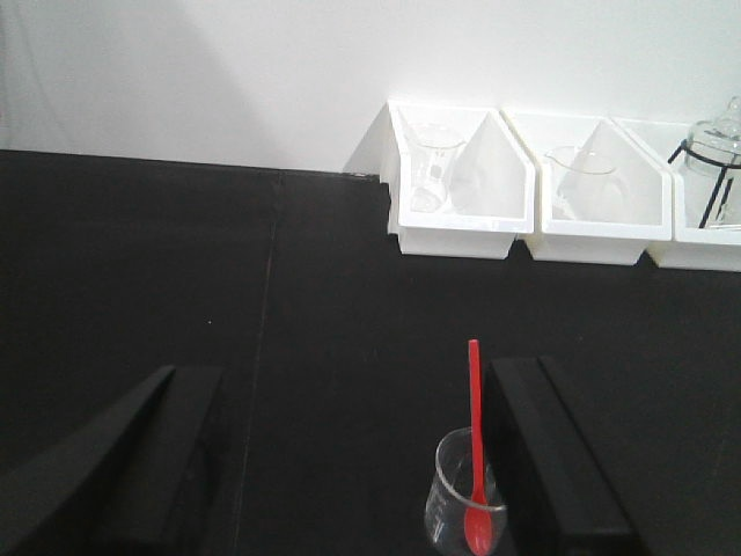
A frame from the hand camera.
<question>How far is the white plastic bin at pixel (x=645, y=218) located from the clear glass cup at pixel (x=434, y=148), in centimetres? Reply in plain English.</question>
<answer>roughly 26.6 centimeters</answer>
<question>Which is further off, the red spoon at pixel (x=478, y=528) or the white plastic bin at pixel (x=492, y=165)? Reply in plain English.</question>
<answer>My answer is the white plastic bin.</answer>
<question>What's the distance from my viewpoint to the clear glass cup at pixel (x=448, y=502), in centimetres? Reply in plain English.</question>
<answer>About 34.6 centimeters.</answer>
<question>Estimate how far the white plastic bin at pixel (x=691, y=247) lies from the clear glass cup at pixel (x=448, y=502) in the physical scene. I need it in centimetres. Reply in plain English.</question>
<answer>My estimate is 49.7 centimeters.</answer>
